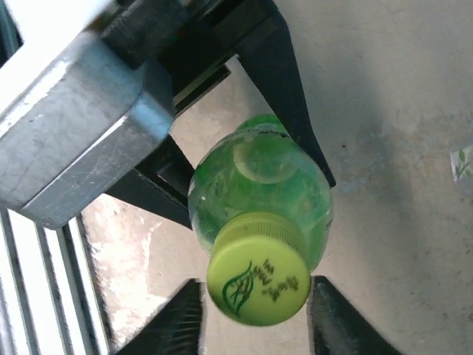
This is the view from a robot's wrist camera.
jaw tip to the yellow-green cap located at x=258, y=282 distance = 1.4 centimetres
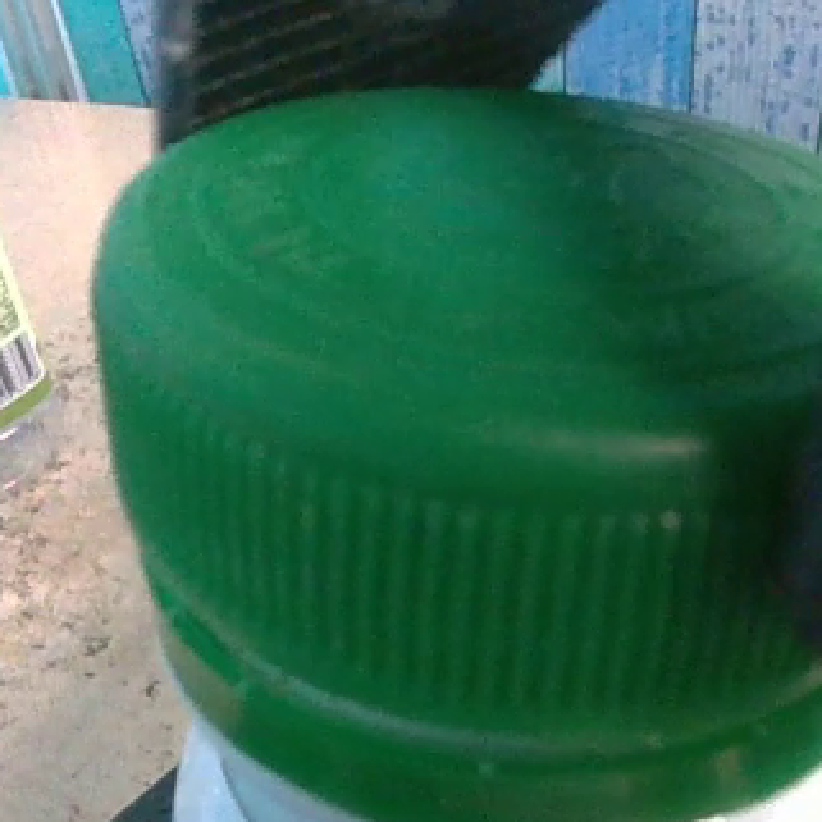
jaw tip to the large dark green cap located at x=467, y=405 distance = 6.7 centimetres
